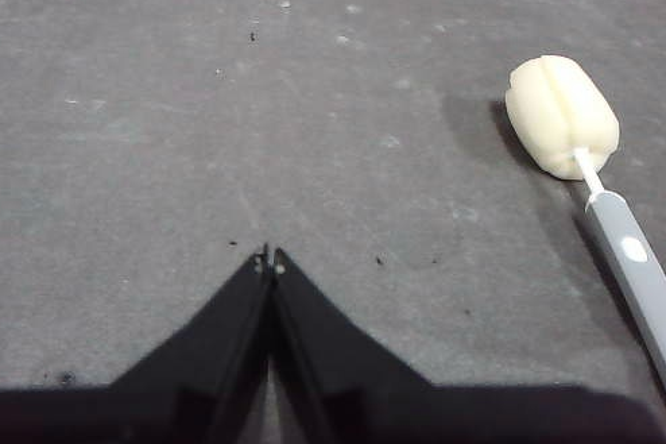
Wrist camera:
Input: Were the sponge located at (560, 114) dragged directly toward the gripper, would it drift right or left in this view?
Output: left
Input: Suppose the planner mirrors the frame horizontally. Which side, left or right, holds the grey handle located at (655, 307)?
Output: left
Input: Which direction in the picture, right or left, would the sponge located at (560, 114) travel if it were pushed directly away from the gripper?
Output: right
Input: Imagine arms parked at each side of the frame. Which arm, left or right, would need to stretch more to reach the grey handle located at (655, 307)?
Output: left
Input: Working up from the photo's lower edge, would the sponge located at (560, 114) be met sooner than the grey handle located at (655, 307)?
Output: no
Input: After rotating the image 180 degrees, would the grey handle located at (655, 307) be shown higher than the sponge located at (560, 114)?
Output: yes
